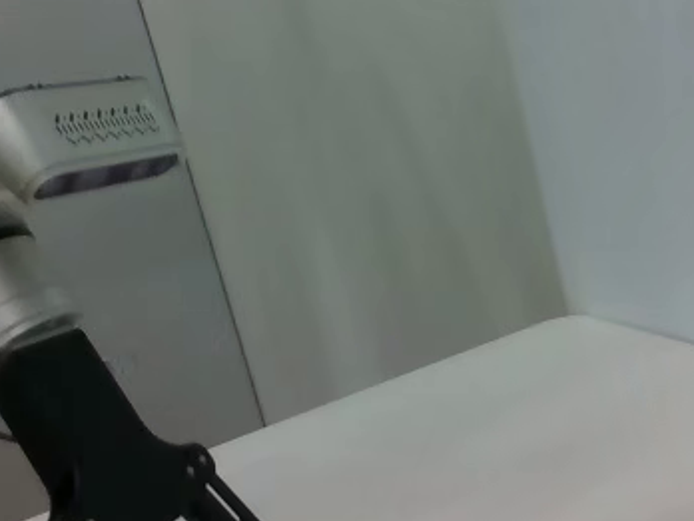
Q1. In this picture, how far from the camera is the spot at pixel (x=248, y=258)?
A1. about 75.2 inches

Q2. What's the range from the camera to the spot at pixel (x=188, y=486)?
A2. about 20.6 inches

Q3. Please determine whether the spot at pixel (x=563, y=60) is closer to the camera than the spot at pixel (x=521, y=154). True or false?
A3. true

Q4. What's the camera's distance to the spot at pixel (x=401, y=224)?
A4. about 54.8 inches

